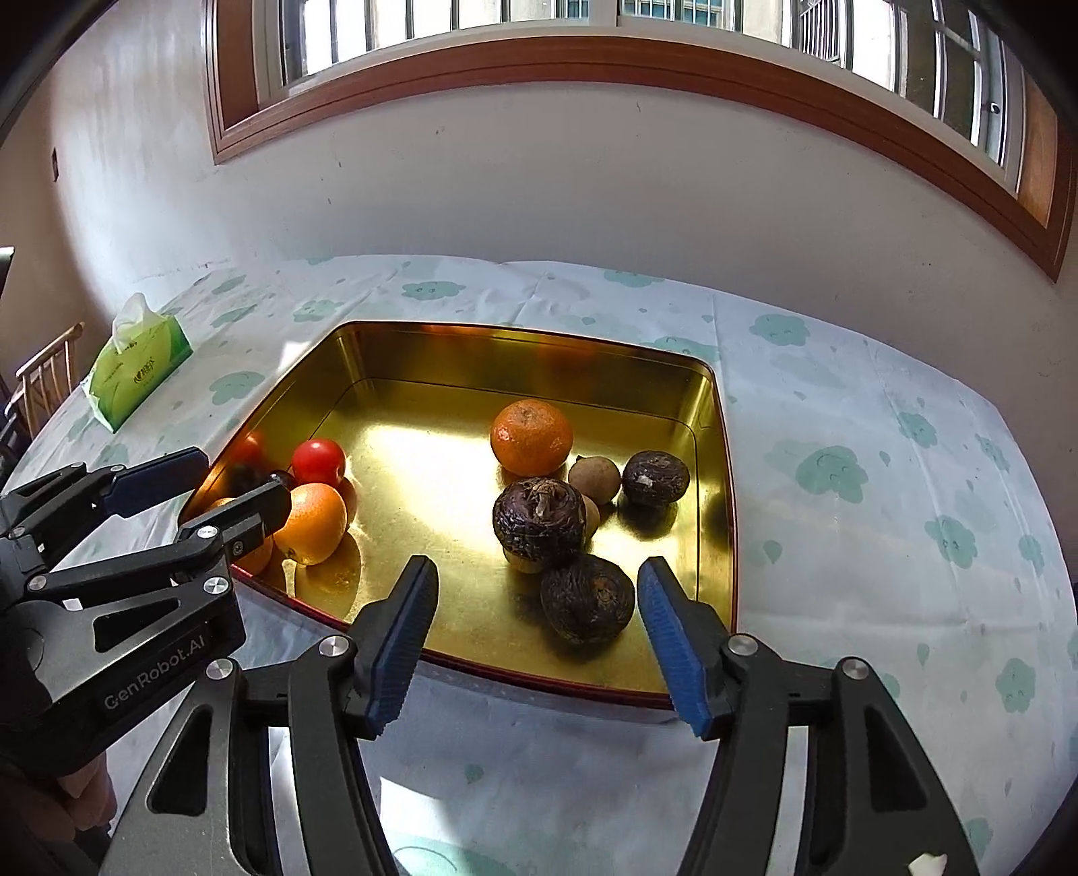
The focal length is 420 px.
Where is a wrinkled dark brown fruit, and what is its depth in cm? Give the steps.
Position in the image: (537, 515)
Opposite edges: (493, 507), (583, 530)
Size in pixels = √((583 - 493)² + (530 - 507)²) = 93 px
Physical size ≈ 3.6 cm
Depth = focal length × physical size / size in pixels = 420 × 3.6 / 93 = 16.3 cm
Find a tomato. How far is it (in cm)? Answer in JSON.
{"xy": [320, 457], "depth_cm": 19.7}
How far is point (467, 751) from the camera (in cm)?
12.9
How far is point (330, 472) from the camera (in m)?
0.20
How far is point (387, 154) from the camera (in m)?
0.47
